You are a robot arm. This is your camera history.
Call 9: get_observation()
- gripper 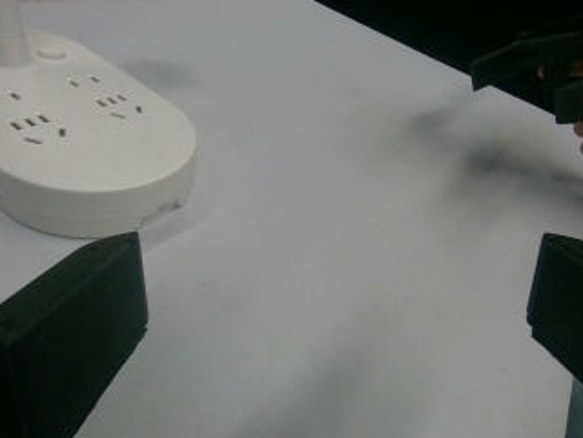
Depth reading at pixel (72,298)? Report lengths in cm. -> Roughly 6.4 cm.
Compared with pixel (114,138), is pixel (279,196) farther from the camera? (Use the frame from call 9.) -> Yes
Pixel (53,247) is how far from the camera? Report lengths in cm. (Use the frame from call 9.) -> Close to 18.1 cm.
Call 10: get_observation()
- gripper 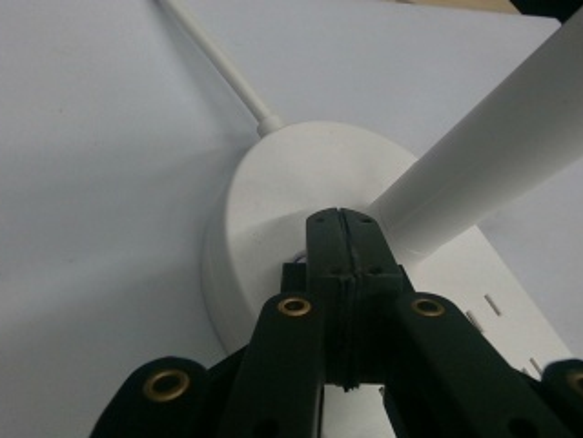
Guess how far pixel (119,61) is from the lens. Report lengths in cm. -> About 15.7 cm.
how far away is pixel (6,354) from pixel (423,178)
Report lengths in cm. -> Roughly 11.1 cm.
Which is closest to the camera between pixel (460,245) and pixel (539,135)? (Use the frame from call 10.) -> Pixel (539,135).
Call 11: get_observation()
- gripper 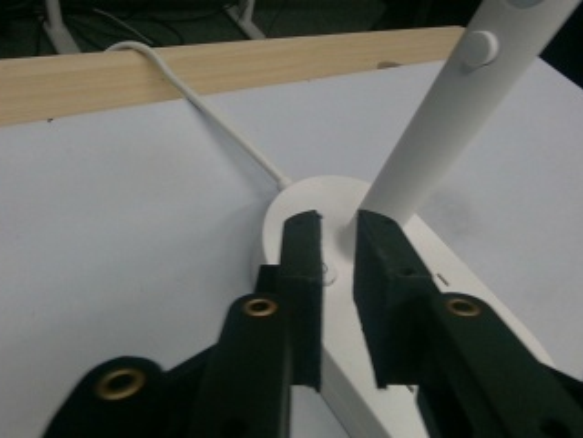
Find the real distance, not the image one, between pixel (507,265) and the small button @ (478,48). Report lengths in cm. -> The distance is about 19.8 cm.
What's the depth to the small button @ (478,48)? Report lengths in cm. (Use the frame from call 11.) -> Roughly 10.9 cm.
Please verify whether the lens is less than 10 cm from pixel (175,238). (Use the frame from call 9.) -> No
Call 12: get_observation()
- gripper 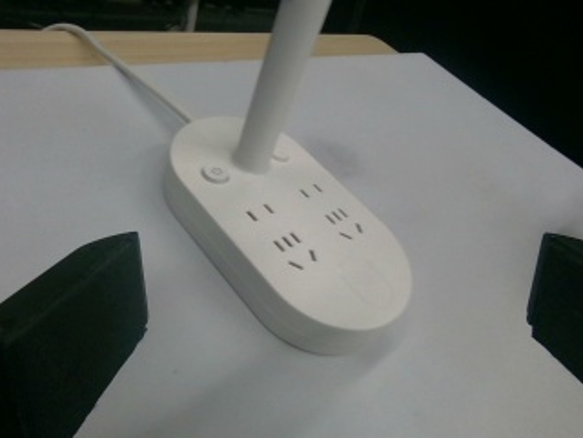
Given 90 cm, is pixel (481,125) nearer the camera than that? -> Yes
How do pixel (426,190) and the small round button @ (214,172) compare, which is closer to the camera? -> Pretty sure it's the small round button @ (214,172).
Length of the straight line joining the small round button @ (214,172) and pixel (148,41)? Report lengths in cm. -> ~26.1 cm
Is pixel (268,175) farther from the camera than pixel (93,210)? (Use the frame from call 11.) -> Yes
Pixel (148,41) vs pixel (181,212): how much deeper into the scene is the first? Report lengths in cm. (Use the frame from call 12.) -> Something like 17.9 cm.
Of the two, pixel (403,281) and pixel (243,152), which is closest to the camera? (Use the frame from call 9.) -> Pixel (403,281) is closer to the camera.
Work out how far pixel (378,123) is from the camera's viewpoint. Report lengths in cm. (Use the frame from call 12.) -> Roughly 41.9 cm.
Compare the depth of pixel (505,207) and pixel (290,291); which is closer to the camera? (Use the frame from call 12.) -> Pixel (290,291), by the look of it.
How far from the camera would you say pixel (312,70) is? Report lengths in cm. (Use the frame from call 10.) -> 20.8 cm or so.
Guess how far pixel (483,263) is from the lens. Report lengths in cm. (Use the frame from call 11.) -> About 25.9 cm from the camera.
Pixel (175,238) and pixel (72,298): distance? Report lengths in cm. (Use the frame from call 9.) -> Best guess: 14.1 cm.
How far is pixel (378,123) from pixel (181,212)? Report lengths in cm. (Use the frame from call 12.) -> Straight line: 26.1 cm.
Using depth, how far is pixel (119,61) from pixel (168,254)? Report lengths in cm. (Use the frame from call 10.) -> About 8.5 cm apart.
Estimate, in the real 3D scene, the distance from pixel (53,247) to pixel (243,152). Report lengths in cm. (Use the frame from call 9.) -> About 13.2 cm apart.
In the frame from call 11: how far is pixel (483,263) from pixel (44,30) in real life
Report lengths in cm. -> Straight line: 173.5 cm.
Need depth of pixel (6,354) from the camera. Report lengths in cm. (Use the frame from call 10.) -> About 9.8 cm from the camera.
